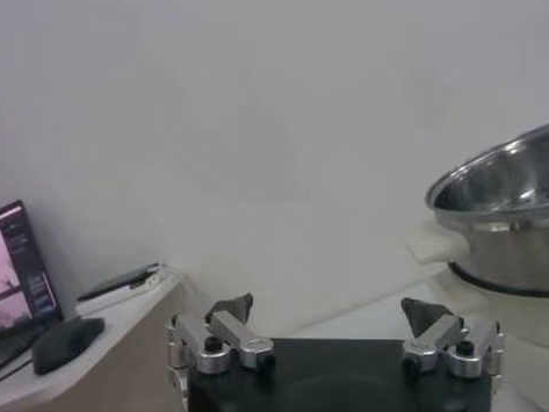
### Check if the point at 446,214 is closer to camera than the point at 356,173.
Yes

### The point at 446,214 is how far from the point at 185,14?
Roughly 57.5 centimeters

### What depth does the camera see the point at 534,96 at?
Roughly 58.8 centimeters

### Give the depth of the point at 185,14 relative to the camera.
Roughly 68.1 centimeters

